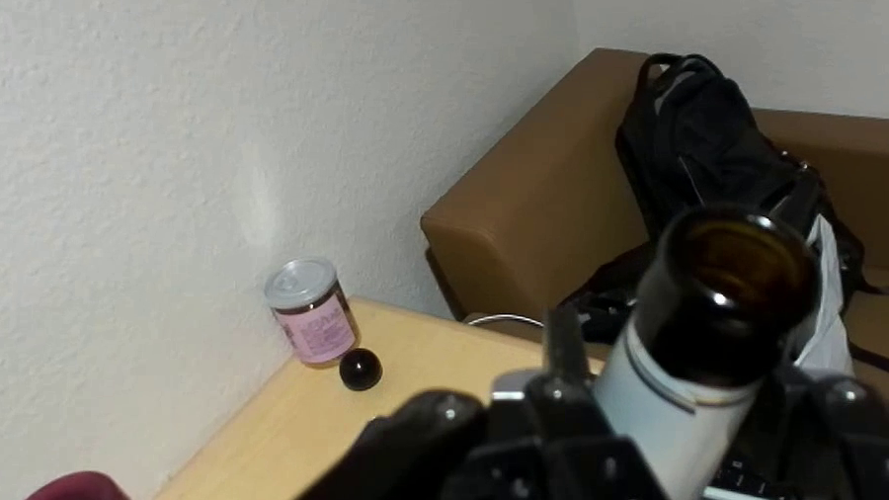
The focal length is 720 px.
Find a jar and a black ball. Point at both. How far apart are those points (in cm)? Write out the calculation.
Jar: pixel (306, 298), depth ≈ 83.9 cm
Black ball: pixel (359, 363), depth ≈ 85.5 cm
Difference in the image plane ≈ 9.5 cm
Depth difference = 85.5 − 83.9 = 1.6 cm
Distance = √(difference in the image plane² + depth difference²) = √(9.5² + 1.6²) = 9.6 cm
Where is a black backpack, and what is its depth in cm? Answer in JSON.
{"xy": [696, 155], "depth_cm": 107.9}
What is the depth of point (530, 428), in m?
0.122
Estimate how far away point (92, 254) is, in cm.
69.1
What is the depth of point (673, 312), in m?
0.122
